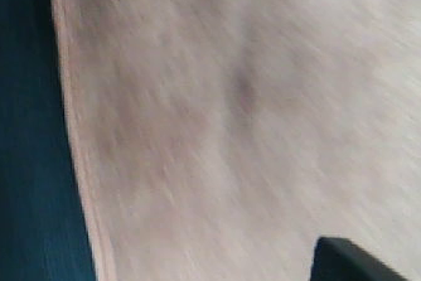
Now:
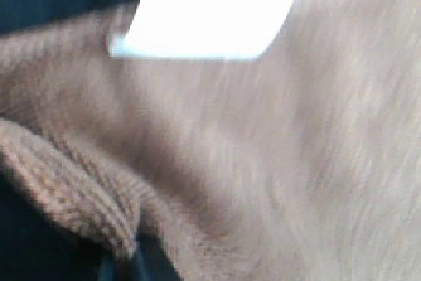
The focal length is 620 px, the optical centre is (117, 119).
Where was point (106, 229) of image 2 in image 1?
moved
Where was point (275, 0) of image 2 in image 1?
out of view
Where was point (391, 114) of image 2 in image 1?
out of view
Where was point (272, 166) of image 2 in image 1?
out of view
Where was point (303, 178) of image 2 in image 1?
out of view
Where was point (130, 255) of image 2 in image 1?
on the gripper
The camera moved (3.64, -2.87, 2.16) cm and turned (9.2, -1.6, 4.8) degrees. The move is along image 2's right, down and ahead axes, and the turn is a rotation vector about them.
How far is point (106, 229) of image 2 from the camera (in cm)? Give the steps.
In image 1: it moved, so can't triangulate
Depth ≈ 11.0 cm
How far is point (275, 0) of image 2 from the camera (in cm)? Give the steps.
In image 1: out of view, so can't triangulate
Depth ≈ 13.0 cm
